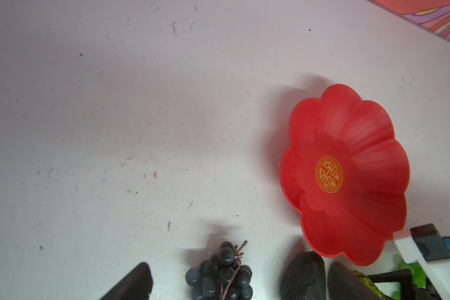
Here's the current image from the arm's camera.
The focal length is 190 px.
To come in line with the gripper, the gold emblem has to travel across the image to the left.
For the red dish @ column 345, row 165 to be centred across the width of the image, it must move to the left.
